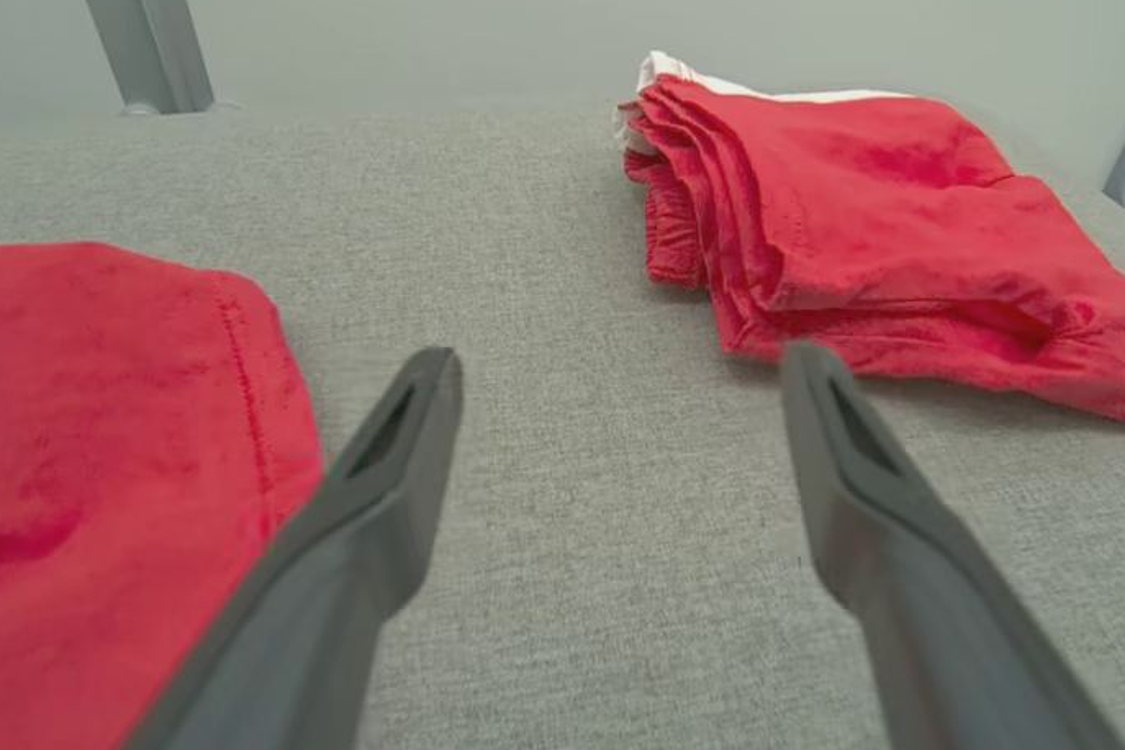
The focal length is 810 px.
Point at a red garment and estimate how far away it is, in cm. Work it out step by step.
Location: (857, 228)
Endpoints: (647, 195), (1121, 277)
Size in pixels = √((1121 - 647)² + (277 - 195)²) = 481 px
True size ≈ 15.6 cm
Distance = focal length × true size / size in pixels = 810 × 15.6 / 481 = 26.3 cm
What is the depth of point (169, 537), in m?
0.186
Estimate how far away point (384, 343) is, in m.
0.255
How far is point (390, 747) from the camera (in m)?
0.166
